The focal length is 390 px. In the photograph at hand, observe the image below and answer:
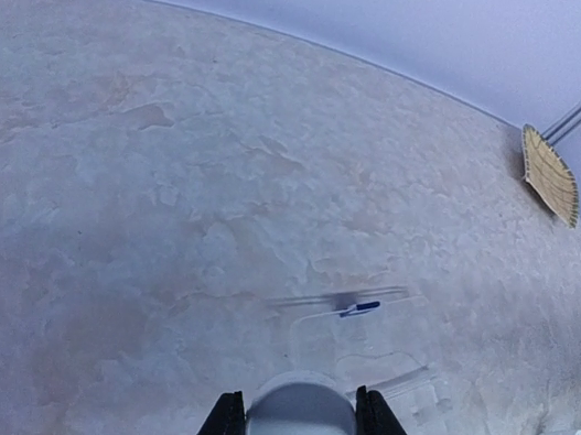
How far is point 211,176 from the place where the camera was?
0.980 feet

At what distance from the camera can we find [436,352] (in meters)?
0.30

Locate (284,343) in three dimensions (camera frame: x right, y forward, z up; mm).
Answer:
(-4, 254, -85)

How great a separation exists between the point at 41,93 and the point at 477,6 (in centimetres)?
57.0

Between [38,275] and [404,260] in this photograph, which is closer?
[38,275]

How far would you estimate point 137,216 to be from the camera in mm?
254

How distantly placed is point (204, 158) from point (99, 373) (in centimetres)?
18.2

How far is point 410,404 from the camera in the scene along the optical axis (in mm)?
266

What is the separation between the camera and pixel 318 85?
42.9 cm

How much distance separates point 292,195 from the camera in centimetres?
32.4

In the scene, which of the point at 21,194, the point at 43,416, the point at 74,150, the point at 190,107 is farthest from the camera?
the point at 190,107

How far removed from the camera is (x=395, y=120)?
0.46 m

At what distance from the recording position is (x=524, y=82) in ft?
2.03

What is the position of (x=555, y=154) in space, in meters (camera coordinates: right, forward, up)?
(0.520, 0.638, 0.123)

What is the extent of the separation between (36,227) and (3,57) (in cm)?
18.5

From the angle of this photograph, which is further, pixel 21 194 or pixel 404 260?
pixel 404 260

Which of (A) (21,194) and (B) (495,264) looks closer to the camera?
(A) (21,194)

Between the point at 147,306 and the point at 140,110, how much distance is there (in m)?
0.17

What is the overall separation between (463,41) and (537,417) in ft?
1.77

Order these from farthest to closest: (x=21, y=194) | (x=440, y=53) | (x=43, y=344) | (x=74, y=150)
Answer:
(x=440, y=53)
(x=74, y=150)
(x=21, y=194)
(x=43, y=344)

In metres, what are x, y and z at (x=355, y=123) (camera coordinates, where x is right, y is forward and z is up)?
(0.072, 0.420, 0.104)

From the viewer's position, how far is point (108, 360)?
19.9 centimetres

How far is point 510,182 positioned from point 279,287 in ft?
1.47
